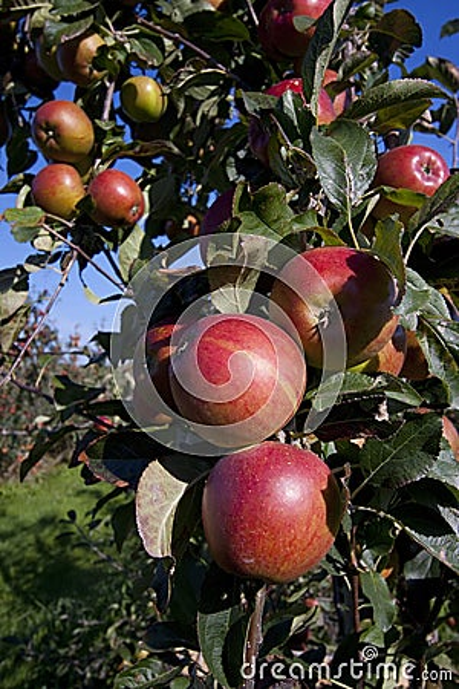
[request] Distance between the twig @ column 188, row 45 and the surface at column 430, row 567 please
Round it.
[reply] 46 cm
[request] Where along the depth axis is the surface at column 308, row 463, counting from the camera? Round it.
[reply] 51 cm
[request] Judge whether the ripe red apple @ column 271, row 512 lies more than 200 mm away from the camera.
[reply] yes
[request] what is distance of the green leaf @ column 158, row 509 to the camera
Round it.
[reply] 52 cm
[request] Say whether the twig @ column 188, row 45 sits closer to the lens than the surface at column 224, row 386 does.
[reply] no
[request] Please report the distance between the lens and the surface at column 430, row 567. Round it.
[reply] 72 cm
